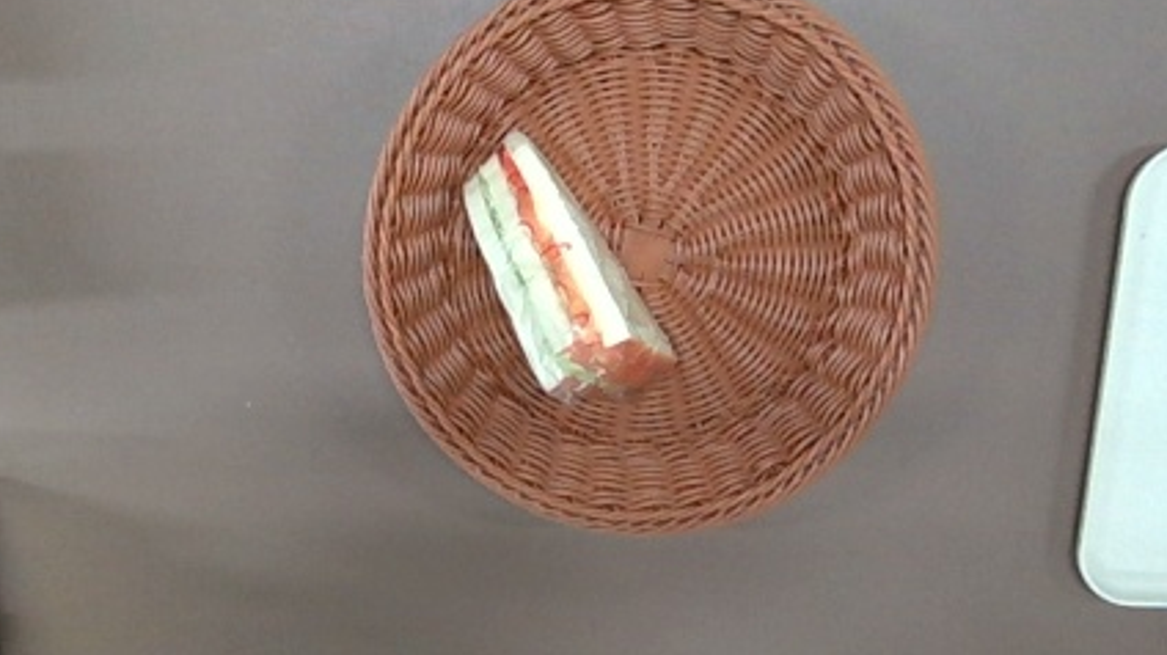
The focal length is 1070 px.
Q1. will need to grip the basket at [733, 141], how wide is it
Roughly is fine.
A1. 29 cm

Q2. Guess how far the basket at [733, 141] is from the lens. Roughly is fine.
A2. 57 cm

